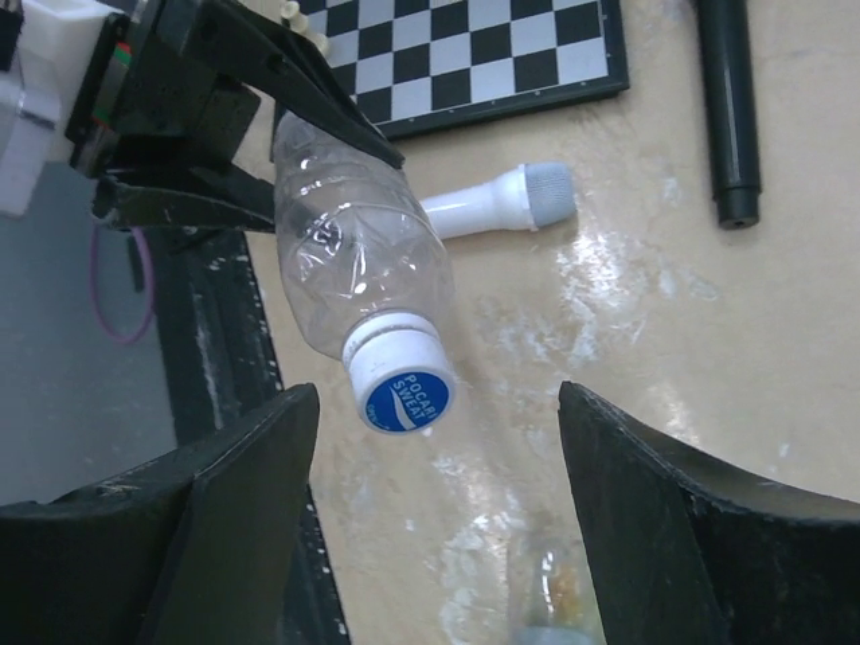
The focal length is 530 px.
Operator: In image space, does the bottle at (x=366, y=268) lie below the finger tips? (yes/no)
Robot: no
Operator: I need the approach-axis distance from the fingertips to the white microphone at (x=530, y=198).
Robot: 8.9 in
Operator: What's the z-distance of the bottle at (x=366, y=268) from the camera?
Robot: 6.6 in
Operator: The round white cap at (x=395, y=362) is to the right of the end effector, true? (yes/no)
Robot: no
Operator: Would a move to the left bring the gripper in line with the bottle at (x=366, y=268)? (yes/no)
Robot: yes
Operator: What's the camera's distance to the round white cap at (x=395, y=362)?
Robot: 5.7 in
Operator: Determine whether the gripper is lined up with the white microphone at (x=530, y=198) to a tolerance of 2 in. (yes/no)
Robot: no
